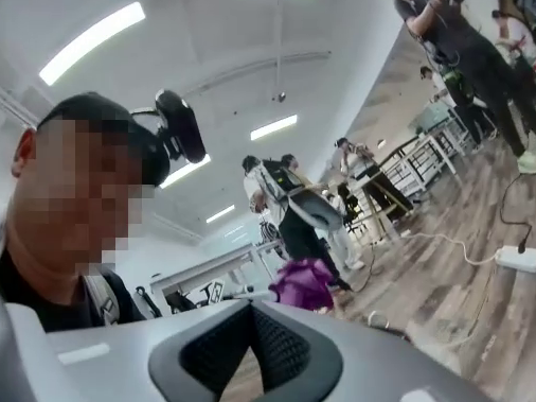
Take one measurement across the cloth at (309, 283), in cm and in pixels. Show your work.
True size: about 9.5 cm
Opposite edges: (274, 280), (330, 286)
Apparent size = sqrt((330 - 274)^2 + (286 - 280)^2) = 56 px
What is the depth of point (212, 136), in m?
3.570
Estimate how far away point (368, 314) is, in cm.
70.1
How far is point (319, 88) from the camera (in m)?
3.077
